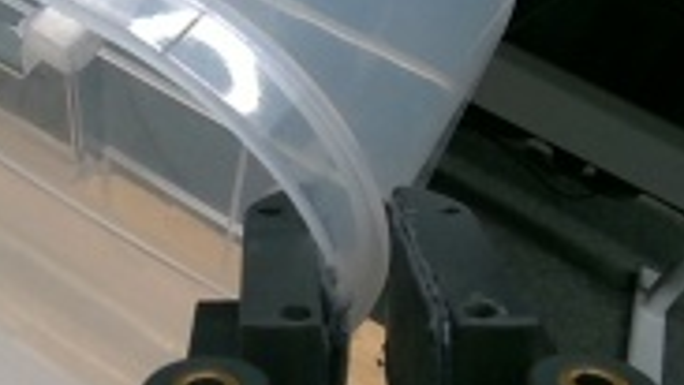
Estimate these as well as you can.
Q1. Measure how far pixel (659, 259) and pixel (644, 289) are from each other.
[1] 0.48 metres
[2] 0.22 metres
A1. [2] 0.22 metres

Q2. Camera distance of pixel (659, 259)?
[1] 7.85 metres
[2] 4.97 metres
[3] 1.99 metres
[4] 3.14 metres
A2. [3] 1.99 metres

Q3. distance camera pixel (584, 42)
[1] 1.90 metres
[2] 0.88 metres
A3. [1] 1.90 metres

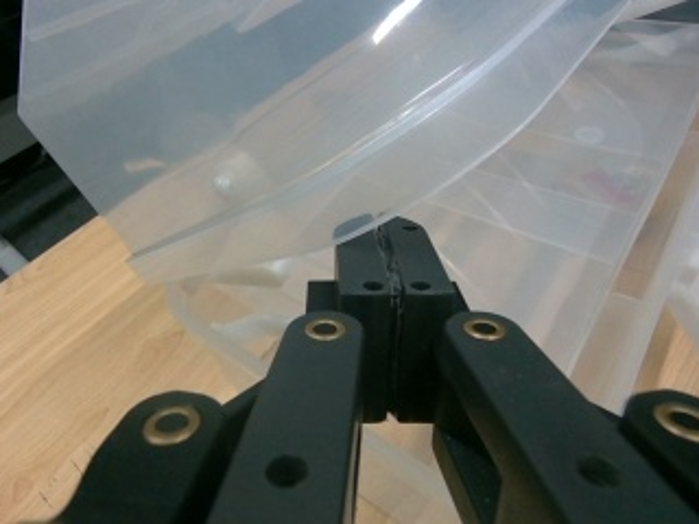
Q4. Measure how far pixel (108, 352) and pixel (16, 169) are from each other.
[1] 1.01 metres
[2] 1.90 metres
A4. [2] 1.90 metres

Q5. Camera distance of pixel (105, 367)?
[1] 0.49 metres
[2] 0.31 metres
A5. [2] 0.31 metres

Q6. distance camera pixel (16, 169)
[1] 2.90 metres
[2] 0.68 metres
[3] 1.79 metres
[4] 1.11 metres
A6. [3] 1.79 metres

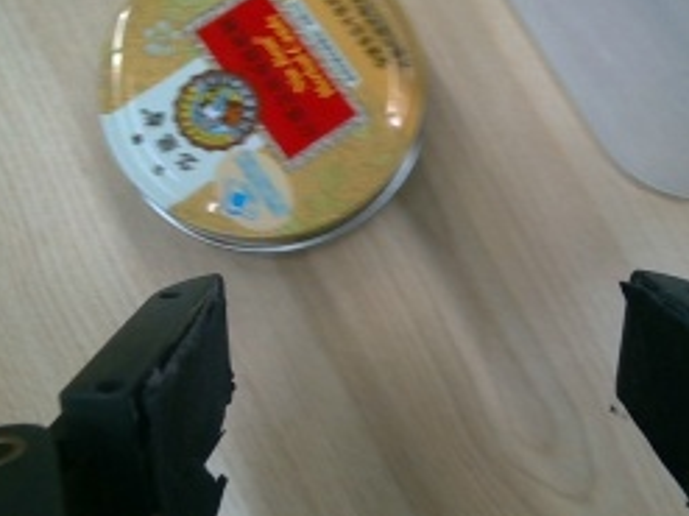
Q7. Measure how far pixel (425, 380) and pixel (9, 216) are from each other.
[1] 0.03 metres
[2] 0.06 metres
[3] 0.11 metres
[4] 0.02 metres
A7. [3] 0.11 metres

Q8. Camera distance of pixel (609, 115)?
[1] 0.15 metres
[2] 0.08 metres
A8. [1] 0.15 metres

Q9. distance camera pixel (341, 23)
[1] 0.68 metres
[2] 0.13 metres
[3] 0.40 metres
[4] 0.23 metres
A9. [2] 0.13 metres

